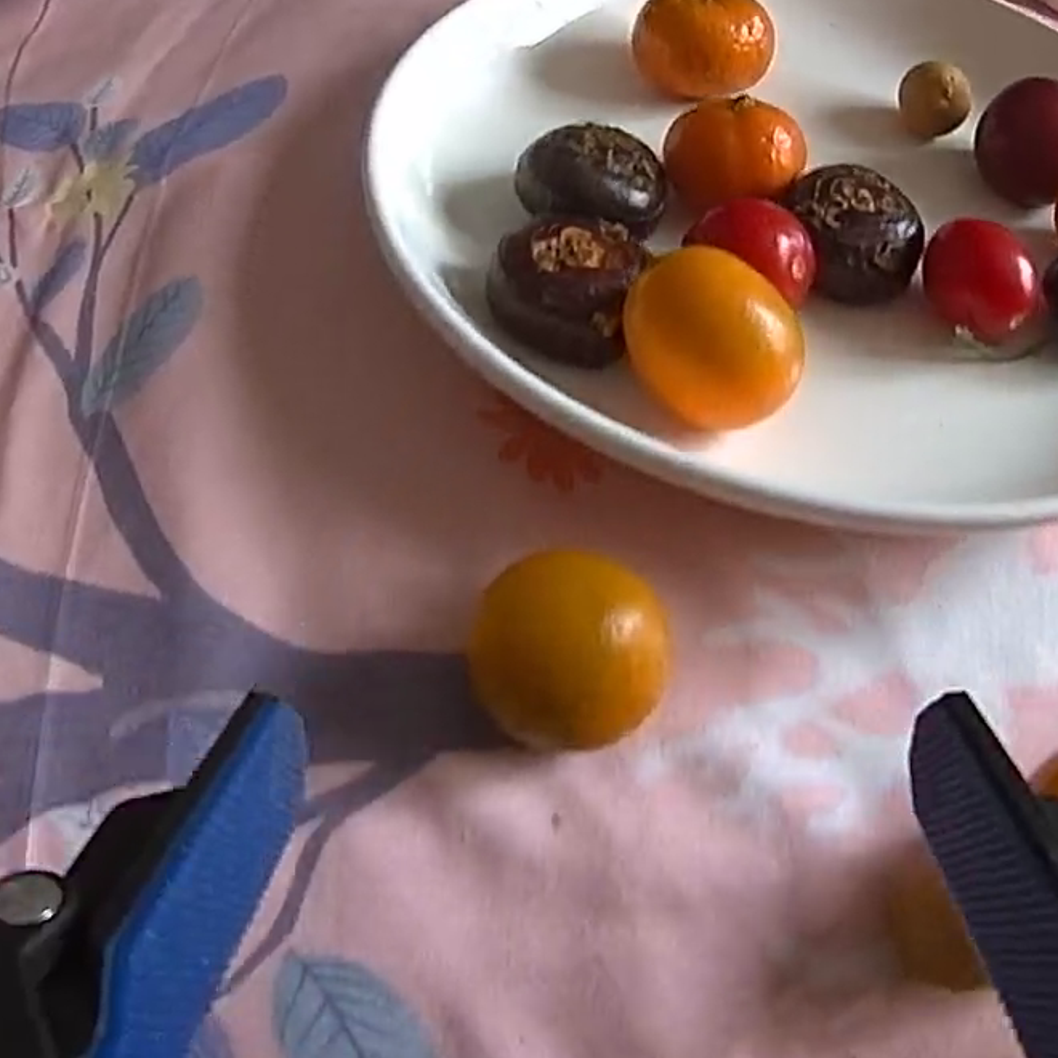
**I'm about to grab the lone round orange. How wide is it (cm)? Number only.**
3.6

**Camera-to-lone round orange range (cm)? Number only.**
16.2

